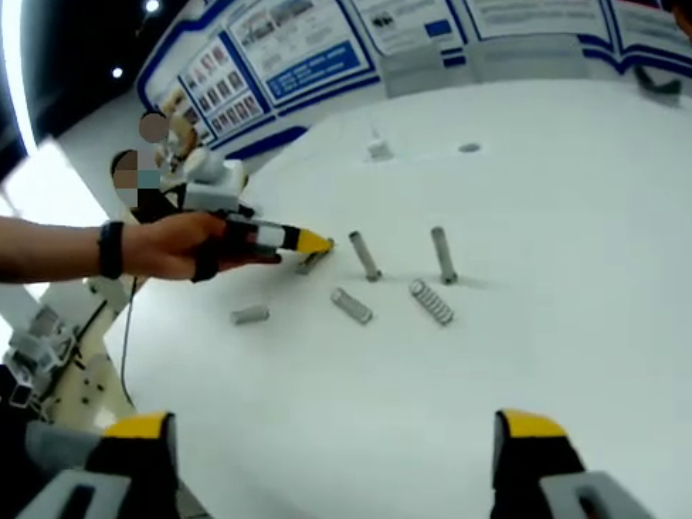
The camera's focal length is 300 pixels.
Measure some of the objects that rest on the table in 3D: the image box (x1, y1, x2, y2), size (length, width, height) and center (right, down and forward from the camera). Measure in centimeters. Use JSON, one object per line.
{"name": "metal rod", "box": [431, 227, 458, 285], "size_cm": [1.3, 0.8, 5.5], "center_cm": [8.6, -0.1, 24.8]}

